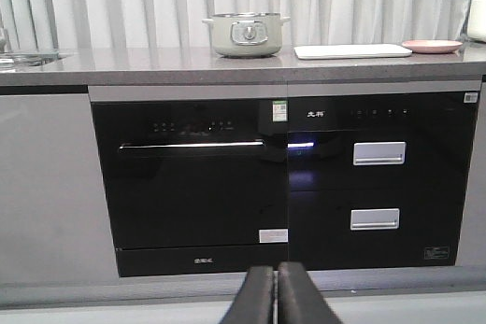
Question: Estimate the pot at (250, 35)'s real width, not how big it looks in the image. Tell me briefly.
Answer: Roughly 0.13 metres.

